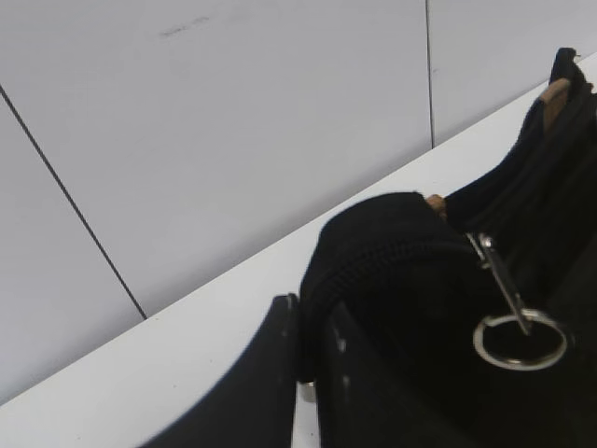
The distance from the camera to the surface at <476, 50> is 569 mm.
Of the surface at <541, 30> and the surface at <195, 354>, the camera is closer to the surface at <195, 354>.
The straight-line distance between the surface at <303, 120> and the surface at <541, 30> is 394 mm.
